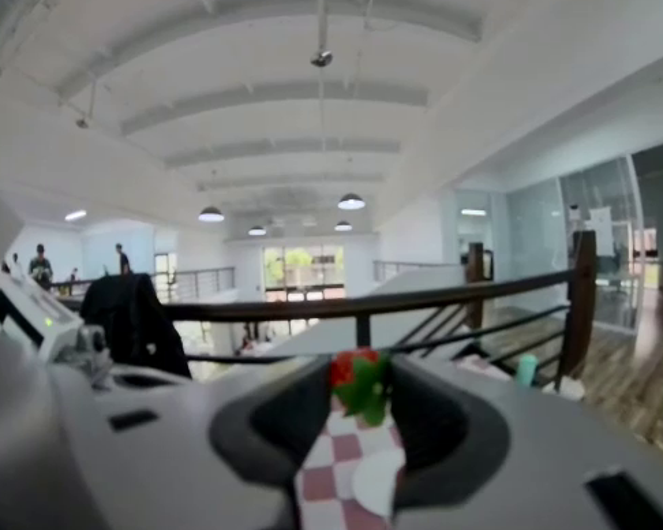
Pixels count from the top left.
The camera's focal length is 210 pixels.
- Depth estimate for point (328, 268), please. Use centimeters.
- The depth is 600.4 cm.
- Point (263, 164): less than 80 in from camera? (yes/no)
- No.
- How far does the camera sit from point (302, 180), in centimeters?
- Close to 482.3 cm.
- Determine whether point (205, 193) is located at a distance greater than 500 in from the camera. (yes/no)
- No.
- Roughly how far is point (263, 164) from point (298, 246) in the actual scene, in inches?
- Close to 99.6 in.
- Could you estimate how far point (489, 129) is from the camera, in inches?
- Around 56.4 in.
